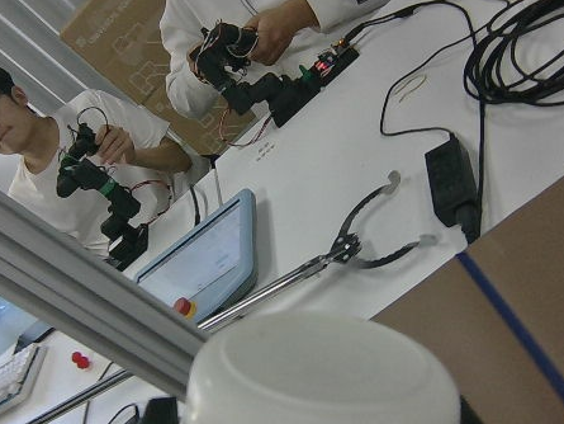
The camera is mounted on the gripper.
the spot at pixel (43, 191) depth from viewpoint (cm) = 146.1
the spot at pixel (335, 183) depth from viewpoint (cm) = 87.9
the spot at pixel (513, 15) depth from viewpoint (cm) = 82.0
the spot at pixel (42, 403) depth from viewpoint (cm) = 107.1
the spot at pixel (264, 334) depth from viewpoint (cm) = 13.9
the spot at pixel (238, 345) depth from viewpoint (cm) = 13.3
